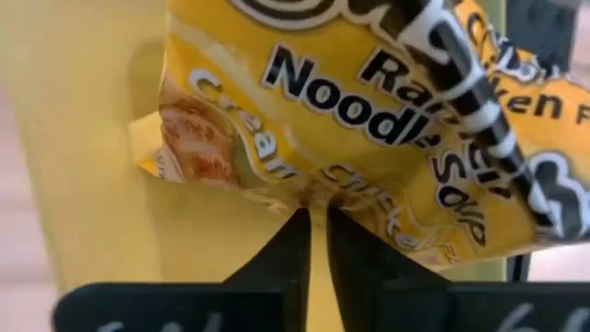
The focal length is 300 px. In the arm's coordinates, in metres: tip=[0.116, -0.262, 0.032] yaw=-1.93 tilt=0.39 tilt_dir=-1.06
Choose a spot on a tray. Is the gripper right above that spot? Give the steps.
Tray: pixel (83, 138)
Going straight down, the gripper lands at: (291, 198)
Error right in the image ≈ -0.091 m
Error up in the image ≈ 0.030 m
Image right, in the arm's axes = (cos(yaw), sin(yaw)) = (cos(-1.93), sin(-1.93)) = (-0.352, -0.936)
Image up, in the arm's axes = (-sin(yaw), cos(yaw)) = (0.936, -0.352)
Move = error right × image right + error up × image up = -0.091 × (-0.352, -0.936) + 0.030 × (0.936, -0.352) = (0.060, 0.075) m
Target = tip + move = (0.116, -0.262) + (0.060, 0.075) = (0.176, -0.187) m
Distance to move = √(0.060² + 0.075²) = 0.096 m
Lined up (within 0.02 m)? 0.096 ≥ 0.02, so no
